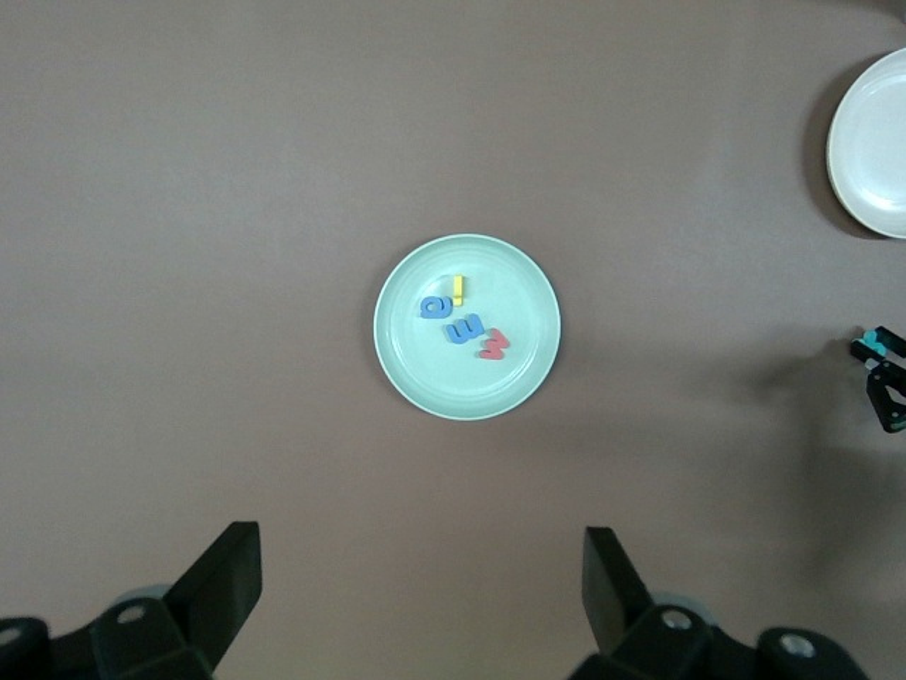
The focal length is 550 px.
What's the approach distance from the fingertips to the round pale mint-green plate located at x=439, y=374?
449 mm

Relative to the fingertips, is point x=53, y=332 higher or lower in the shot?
higher

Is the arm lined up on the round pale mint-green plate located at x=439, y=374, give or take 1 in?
yes

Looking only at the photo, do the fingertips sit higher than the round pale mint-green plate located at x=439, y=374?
no

